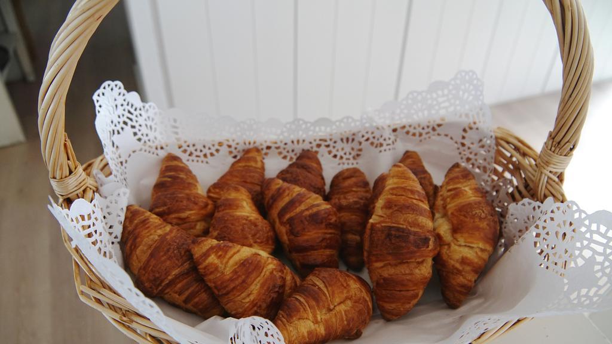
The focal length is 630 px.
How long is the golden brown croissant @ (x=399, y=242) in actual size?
130 mm

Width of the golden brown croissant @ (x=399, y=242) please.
62 mm

